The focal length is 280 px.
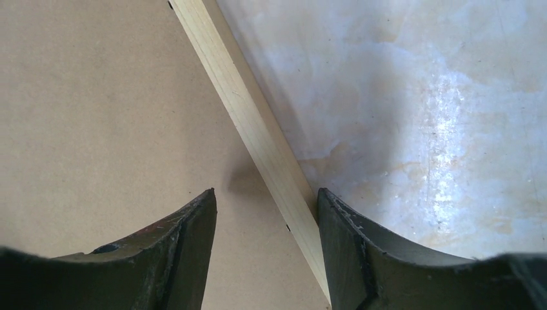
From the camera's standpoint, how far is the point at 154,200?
0.18 meters

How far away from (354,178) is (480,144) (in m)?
0.06

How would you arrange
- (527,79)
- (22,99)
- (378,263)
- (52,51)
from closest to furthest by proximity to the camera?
1. (378,263)
2. (527,79)
3. (52,51)
4. (22,99)

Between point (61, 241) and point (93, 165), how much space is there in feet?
0.31

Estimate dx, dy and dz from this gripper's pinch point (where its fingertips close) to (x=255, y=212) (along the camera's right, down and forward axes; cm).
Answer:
(-0.7, 1.2, 1.4)

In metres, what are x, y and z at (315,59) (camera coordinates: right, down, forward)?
(0.020, -0.046, 0.133)

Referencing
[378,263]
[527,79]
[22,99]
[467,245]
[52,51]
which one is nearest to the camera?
[378,263]

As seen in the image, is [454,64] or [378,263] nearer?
[378,263]

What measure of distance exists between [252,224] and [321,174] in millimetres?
52

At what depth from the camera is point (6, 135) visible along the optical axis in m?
0.21

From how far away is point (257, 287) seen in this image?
17.9 cm

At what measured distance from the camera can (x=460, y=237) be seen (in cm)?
13.4

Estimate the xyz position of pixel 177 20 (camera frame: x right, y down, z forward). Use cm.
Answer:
(-5.0, -7.1, 14.4)

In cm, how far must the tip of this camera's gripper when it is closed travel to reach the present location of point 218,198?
3.5

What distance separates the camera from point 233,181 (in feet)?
0.53

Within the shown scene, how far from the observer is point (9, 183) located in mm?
231

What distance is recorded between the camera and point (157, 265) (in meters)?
0.07

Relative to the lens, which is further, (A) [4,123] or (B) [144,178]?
(A) [4,123]

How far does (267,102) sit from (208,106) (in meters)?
0.03

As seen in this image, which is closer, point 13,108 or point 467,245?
point 467,245

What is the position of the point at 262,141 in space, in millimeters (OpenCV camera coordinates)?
(-5, -7, 134)

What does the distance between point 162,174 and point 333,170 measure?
0.10 metres

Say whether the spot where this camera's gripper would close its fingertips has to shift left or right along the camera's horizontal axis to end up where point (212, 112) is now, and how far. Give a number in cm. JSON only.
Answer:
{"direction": "left", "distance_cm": 3.0}

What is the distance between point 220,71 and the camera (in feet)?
0.43

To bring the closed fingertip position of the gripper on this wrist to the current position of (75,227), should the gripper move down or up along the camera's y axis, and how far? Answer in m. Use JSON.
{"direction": "down", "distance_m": 0.035}

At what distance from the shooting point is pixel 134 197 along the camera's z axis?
0.19 meters

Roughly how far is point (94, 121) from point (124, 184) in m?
0.04
